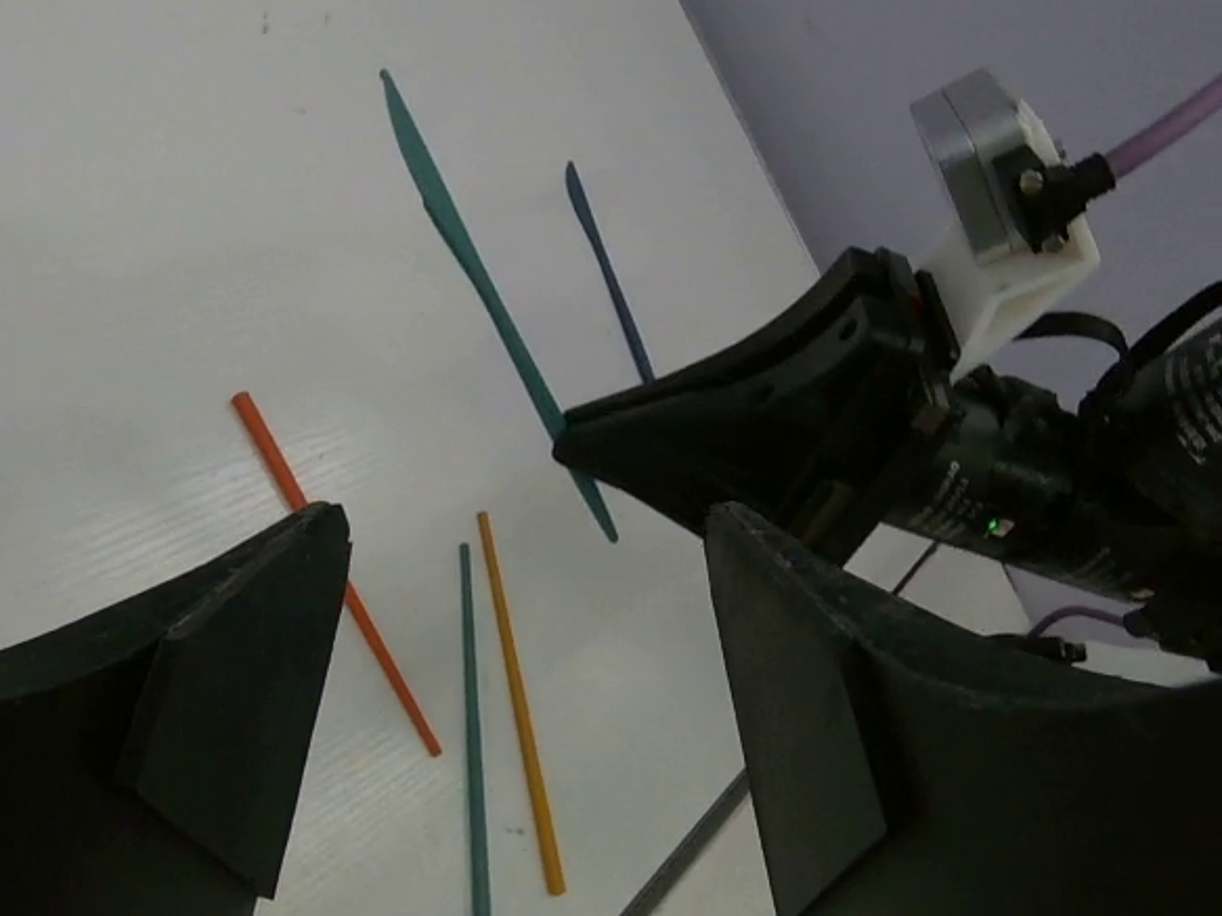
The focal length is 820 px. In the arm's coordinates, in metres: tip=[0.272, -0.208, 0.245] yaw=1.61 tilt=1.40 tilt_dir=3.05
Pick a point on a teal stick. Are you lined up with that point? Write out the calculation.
Teal stick: pixel (478, 852)
Spot straight below the gripper: (178, 685)
Error right in the image ~ 0.143 m
Error up in the image ~ -0.060 m
Image right, in the arm's axes = (cos(yaw), sin(yaw)) = (cos(1.61), sin(1.61)) = (-0.039, 0.999)
Image up, in the arm's axes = (-sin(yaw), cos(yaw)) = (-0.999, -0.039)
Move = error right * image right + error up * image up = 0.143 * (-0.039, 0.999) + (-0.060) * (-0.999, -0.039) = (0.054, 0.145) m
Target = tip + move = (0.272, -0.208) + (0.054, 0.145) = (0.326, -0.063) m
Distance to move = sqrt(0.054**2 + 0.145**2) = 0.155 m
Lined up (within 0.02 m)? 0.155 >= 0.02, so no
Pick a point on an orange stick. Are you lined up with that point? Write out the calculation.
Orange stick: pixel (250, 418)
Spot straight below the gripper: (178, 685)
Error right in the image ~ 0.008 m
Error up in the image ~ 0.115 m
Image right, in the arm's axes = (cos(yaw), sin(yaw)) = (cos(1.61), sin(1.61)) = (-0.039, 0.999)
Image up, in the arm's axes = (-sin(yaw), cos(yaw)) = (-0.999, -0.039)
Move = error right * image right + error up * image up = 0.008 * (-0.039, 0.999) + 0.115 * (-0.999, -0.039) = (-0.115, 0.004) m
Target = tip + move = (0.272, -0.208) + (-0.115, 0.004) = (0.157, -0.204) m
Distance to move = sqrt((-0.115)**2 + 0.004**2) = 0.115 m
Lined up (within 0.02 m)? 0.115 >= 0.02, so no
